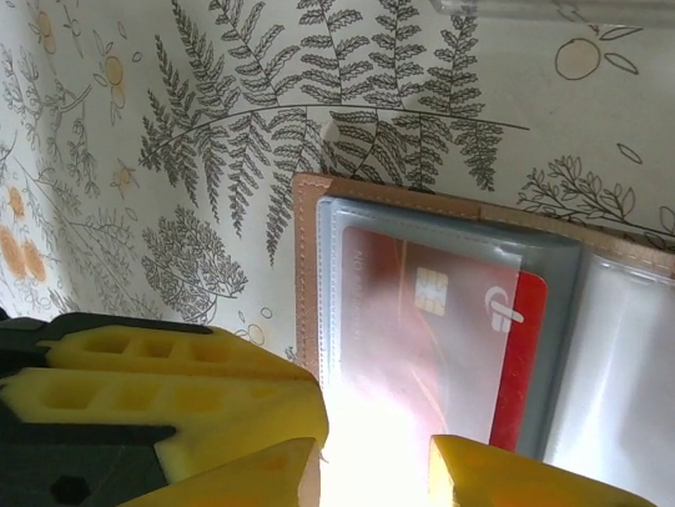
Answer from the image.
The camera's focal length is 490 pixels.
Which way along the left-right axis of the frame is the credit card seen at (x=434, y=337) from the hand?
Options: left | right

right

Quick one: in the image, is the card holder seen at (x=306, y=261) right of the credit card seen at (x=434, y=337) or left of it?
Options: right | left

left

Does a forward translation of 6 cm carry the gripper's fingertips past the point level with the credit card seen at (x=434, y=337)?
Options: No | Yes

Yes

